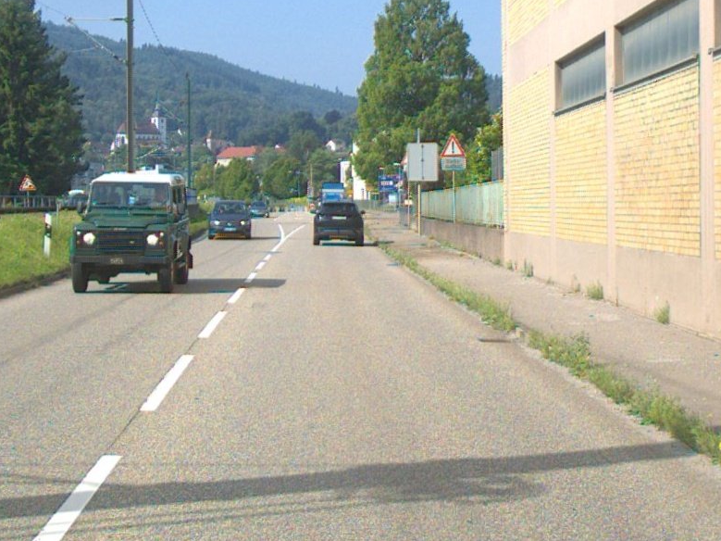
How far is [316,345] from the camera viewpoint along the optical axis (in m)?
16.2

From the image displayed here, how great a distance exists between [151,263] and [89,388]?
14117 mm

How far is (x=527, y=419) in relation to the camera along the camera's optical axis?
10830mm

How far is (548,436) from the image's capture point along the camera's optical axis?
10.1m

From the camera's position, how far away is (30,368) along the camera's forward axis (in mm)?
13868

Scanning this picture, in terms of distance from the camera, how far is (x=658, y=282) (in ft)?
61.7

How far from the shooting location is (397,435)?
991 centimetres

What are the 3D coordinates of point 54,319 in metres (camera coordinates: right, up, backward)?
(-4.00, -0.60, -19.50)

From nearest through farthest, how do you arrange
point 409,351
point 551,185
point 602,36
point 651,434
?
point 651,434 → point 409,351 → point 602,36 → point 551,185

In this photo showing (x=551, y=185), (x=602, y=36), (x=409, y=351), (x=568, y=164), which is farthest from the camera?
(x=551, y=185)

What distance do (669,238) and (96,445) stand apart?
33.3 feet

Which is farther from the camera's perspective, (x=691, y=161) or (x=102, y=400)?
(x=691, y=161)

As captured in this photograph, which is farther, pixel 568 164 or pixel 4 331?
pixel 568 164

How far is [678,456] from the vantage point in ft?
30.8

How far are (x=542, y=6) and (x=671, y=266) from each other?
1056 centimetres

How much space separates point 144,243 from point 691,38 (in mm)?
11959

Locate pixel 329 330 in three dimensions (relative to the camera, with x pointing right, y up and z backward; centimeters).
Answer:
(-38, -69, -1808)

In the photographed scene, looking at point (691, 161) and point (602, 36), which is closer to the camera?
point (691, 161)

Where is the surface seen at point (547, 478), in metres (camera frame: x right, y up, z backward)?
(1.05, -1.11, -8.49)

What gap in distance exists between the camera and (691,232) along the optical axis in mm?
16951

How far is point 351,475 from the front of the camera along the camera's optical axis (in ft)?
28.2

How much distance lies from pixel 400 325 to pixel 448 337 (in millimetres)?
1728

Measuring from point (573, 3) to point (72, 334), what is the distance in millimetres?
11015
